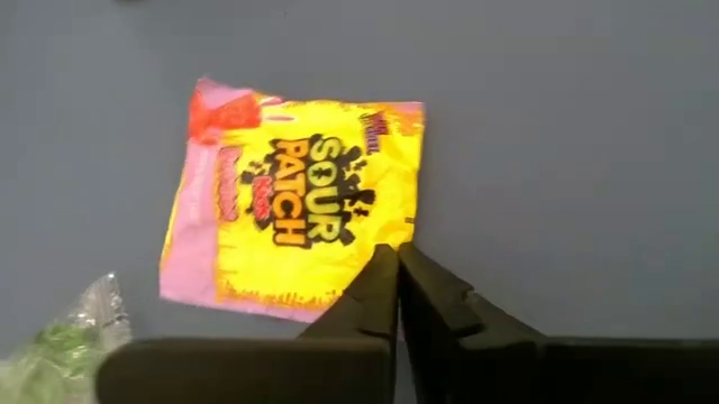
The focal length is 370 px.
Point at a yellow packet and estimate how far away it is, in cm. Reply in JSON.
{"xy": [298, 190], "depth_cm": 11.1}
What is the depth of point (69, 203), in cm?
13.5
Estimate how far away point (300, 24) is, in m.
0.145
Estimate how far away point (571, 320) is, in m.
0.092
